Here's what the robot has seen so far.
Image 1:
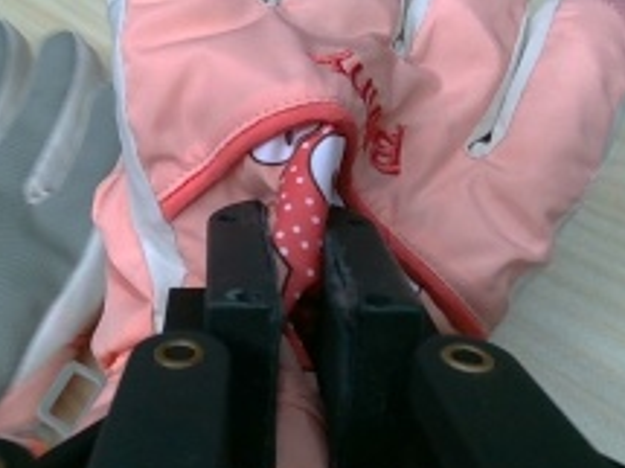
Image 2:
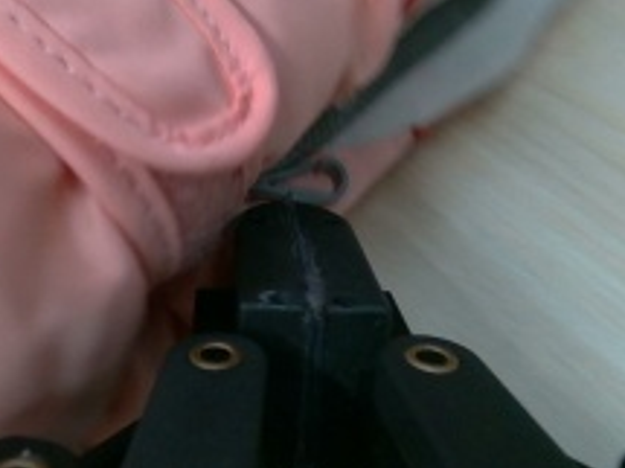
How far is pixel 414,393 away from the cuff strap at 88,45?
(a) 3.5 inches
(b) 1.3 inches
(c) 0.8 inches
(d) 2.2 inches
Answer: (d) 2.2 inches
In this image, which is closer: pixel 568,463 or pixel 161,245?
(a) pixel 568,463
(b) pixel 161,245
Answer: (a) pixel 568,463
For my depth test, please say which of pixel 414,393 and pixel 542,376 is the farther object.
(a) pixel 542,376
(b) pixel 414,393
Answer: (a) pixel 542,376
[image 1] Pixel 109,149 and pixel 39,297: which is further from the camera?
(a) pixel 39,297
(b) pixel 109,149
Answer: (b) pixel 109,149
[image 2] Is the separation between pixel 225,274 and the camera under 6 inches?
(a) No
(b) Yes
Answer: (b) Yes
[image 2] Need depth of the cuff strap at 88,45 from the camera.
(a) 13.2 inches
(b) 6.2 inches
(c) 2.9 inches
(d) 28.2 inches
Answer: (c) 2.9 inches
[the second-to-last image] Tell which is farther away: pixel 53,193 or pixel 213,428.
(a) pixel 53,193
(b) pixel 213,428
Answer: (a) pixel 53,193
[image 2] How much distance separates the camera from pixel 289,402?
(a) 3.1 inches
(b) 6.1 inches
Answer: (a) 3.1 inches
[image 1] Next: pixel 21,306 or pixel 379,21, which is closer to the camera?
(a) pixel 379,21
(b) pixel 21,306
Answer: (a) pixel 379,21
